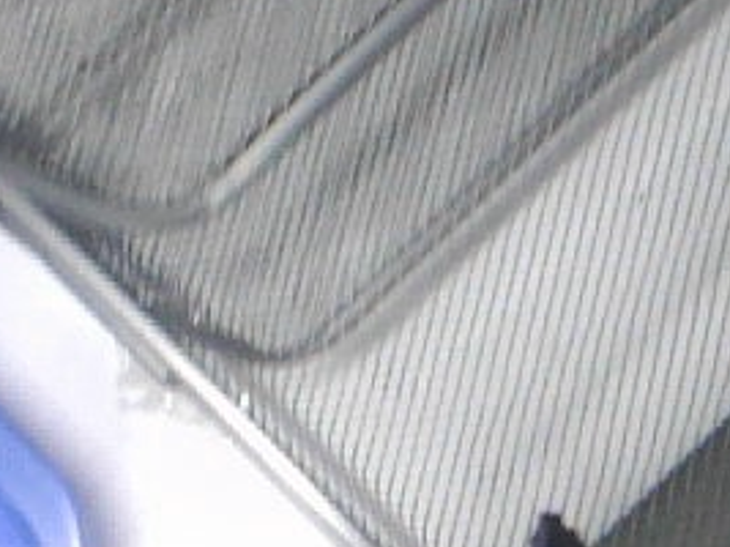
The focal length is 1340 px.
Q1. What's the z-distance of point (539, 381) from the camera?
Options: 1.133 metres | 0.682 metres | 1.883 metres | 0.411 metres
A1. 0.411 metres

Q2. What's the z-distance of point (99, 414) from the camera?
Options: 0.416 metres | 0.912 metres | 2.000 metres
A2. 0.416 metres

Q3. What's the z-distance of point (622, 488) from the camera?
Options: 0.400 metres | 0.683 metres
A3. 0.400 metres

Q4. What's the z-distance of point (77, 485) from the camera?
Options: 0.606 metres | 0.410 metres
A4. 0.410 metres

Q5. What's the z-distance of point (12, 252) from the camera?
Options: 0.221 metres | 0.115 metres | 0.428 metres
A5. 0.428 metres

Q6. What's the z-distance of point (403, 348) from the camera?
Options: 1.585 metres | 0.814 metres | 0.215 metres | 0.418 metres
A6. 0.418 metres

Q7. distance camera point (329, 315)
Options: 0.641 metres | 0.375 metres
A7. 0.375 metres

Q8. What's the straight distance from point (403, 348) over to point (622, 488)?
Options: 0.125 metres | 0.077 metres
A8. 0.077 metres

